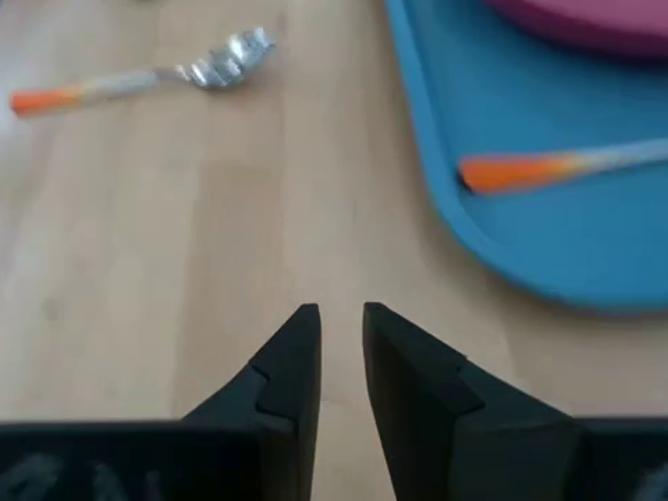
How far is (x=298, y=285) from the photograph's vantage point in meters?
0.217

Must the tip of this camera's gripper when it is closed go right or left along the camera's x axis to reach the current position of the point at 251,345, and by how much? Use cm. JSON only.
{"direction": "left", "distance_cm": 4.2}

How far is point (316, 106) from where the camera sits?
0.279 m

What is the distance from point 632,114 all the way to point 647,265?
98mm

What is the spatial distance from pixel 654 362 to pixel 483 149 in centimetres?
13.0

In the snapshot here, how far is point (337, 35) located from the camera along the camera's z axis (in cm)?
31.4

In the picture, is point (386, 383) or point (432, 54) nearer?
point (386, 383)

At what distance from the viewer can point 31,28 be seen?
1.095ft

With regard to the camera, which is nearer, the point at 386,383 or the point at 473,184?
the point at 386,383

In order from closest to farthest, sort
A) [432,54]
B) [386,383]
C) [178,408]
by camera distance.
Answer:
[386,383] < [178,408] < [432,54]

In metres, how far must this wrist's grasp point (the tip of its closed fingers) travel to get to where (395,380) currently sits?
0.029

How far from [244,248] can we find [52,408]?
0.366 feet

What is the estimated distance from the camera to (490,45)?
298 mm

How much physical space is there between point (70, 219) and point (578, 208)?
270 mm

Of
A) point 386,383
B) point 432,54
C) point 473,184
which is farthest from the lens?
point 432,54

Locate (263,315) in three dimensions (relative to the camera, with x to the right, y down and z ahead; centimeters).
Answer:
(-3.3, 3.0, 21.0)

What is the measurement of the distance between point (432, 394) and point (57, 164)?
0.903 ft

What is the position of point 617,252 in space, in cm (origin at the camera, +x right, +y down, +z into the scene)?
(13.5, 0.1, 22.2)

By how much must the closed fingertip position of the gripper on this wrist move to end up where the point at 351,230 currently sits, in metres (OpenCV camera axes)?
(0.004, -0.029, 0.123)

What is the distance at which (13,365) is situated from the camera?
200 mm

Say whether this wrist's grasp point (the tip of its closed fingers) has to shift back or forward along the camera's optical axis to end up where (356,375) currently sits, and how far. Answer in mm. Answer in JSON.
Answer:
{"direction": "forward", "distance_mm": 86}

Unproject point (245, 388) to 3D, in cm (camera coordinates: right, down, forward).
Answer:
(-1.3, 2.0, 6.3)

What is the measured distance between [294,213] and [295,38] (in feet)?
0.488

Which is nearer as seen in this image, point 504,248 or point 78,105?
point 504,248

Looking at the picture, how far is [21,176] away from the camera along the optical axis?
25.8 cm

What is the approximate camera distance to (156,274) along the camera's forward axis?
8.74 inches

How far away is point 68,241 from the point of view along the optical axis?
0.766ft
